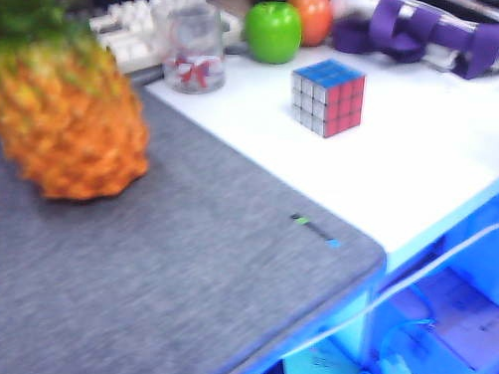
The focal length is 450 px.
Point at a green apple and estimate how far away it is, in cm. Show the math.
Position in the image: (272, 23)
Edge pixels: (245, 32), (300, 32)
Apparent size = 300 - 245 = 55 px
Physical size ≈ 7.6 cm
Distance = focal length × physical size / apparent size = 450 × 7.6 / 55 = 62.2 cm
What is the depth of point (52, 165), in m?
0.322
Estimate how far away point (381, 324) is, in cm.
86.7
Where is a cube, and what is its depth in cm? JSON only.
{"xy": [327, 88], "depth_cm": 45.4}
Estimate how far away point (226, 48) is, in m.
0.655
